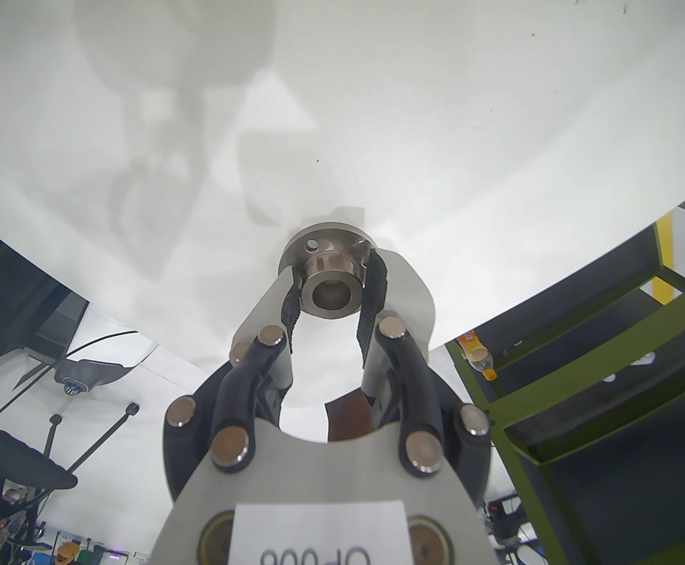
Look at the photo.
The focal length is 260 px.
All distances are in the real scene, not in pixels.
1. how far between the spot at <537, 359> and the spot at <509, 284>
100.8 centimeters
2. Depth-wise, how much farther is the spot at <169, 359> than the spot at <509, 284>?
94.6 centimeters
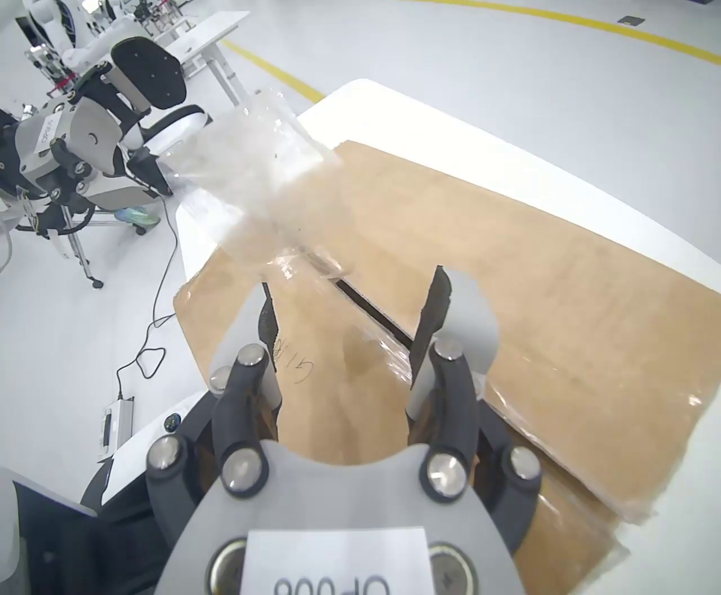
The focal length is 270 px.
3. how far between the spot at <205, 361> and the spot at <67, 198>
14.9 centimeters
4. Depth-wise, how much farther is the spot at <448, 89> than the spot at <205, 361>?
127.5 centimeters
